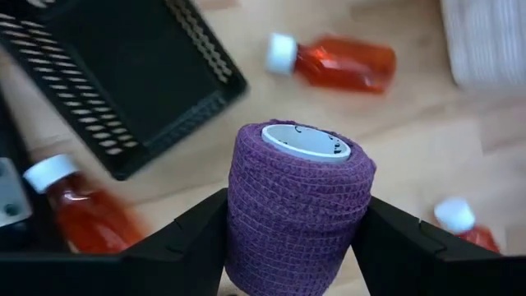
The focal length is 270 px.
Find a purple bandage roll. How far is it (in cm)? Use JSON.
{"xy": [297, 209], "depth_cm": 7.6}
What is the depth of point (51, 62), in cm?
18.7
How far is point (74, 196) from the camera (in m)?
0.210
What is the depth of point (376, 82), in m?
0.225
